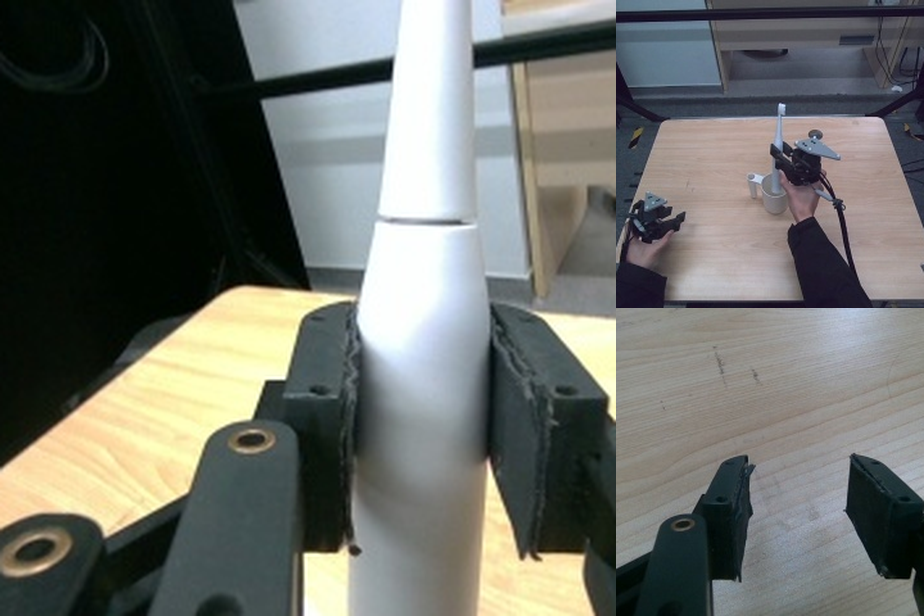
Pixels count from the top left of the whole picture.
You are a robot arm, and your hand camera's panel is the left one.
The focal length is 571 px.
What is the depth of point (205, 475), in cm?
6.4
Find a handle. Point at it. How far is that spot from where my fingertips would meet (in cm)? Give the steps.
Where the fingertips would meet: at (413, 357), depth ≈ 11.2 cm
Handle: at (417, 394), depth ≈ 9.2 cm
Ahead = object depth - fingertip depth = 9.2 - 11.2 = -2.0 cm
Right of the fingertips ≈ -0.1 cm
Down from the fingertips ≈ 0.4 cm
Total distance = √(ahead² + right² + down²) = √((-2.0)² + (-0.1)² + 0.4²) = 2.0 cm
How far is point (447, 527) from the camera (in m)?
0.097
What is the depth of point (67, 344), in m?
1.256
